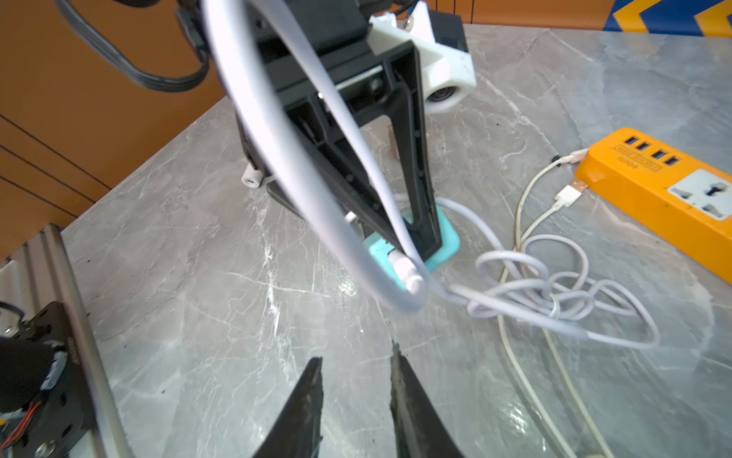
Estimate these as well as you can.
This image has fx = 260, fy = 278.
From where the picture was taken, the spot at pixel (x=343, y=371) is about 21.9 centimetres away.
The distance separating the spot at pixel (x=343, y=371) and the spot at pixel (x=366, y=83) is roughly 20.8 centimetres.
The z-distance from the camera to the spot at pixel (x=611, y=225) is 22.6 centimetres.
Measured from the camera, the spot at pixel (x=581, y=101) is 30.5 centimetres away.
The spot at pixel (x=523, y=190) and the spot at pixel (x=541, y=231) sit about 4.7 centimetres from each other.
